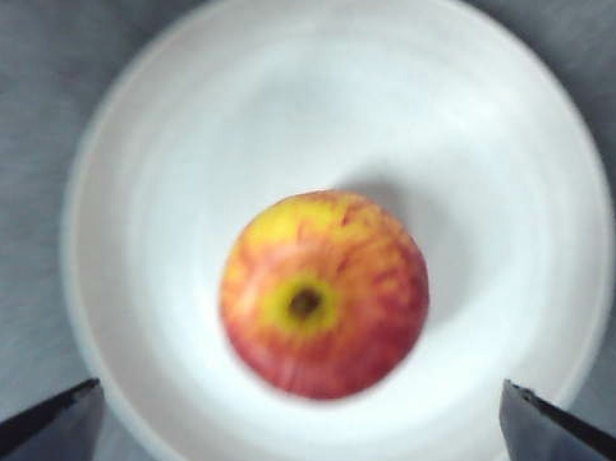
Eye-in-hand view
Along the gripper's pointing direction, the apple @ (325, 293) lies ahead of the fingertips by 4 cm.
